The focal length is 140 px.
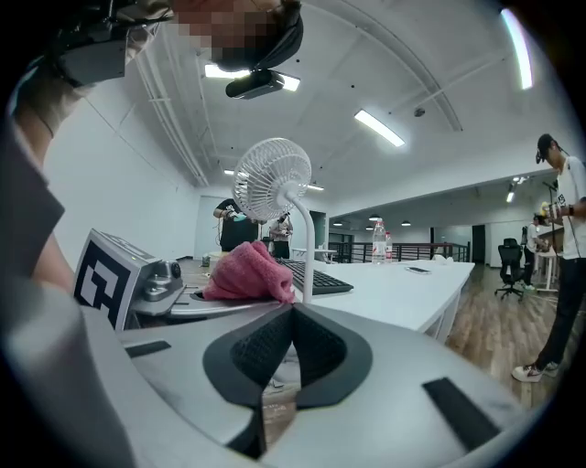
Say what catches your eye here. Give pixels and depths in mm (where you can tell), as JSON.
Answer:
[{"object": "black keyboard", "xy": [316, 279]}, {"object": "white desk fan", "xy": [271, 178], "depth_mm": 190}, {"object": "white table", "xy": [403, 283], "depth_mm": 352}, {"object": "cloth", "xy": [248, 273]}, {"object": "clear water bottle", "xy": [377, 242]}]

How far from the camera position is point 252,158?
174 mm

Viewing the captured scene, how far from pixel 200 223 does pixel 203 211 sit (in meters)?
0.427

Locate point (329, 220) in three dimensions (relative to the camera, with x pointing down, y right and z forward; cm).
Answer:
(-46.1, 161.1, 579.0)

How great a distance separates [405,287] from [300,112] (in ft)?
11.221

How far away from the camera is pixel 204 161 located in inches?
152.31

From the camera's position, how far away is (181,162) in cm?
291.5

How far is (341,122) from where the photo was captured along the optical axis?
2.511m

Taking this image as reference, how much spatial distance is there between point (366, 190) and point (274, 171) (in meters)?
4.628

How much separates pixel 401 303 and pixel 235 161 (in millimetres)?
5162

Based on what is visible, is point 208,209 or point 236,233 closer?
point 236,233

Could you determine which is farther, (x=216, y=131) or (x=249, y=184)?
(x=216, y=131)

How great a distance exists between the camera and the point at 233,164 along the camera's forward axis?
432.1 centimetres

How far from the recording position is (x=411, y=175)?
2587 mm

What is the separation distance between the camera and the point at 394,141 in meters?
1.838

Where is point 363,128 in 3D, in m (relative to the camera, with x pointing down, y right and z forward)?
(-2.411, 1.686, 2.551)

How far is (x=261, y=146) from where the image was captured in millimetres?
170
